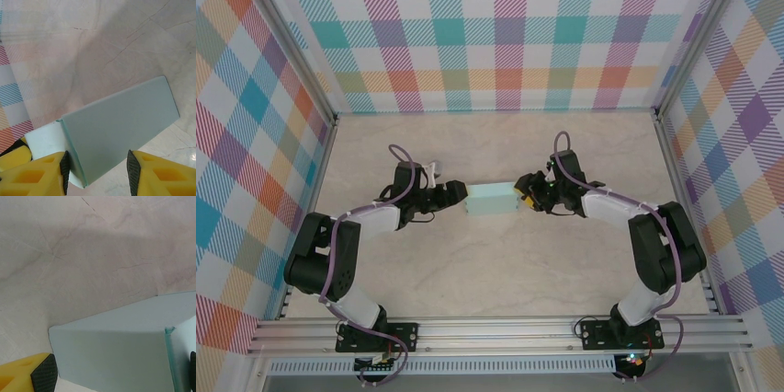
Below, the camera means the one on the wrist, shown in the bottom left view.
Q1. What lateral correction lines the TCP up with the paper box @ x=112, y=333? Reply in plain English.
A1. Measured left/right from the fingertips, the paper box @ x=112, y=333 sits 4 millimetres left.

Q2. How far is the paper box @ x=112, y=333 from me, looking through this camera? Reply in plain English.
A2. The paper box @ x=112, y=333 is at a depth of 105 millimetres.

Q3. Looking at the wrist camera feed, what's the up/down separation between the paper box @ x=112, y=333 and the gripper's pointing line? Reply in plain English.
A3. In end-effector coordinates, the vertical delta from the gripper's pointing axis to the paper box @ x=112, y=333 is 5 millimetres up.

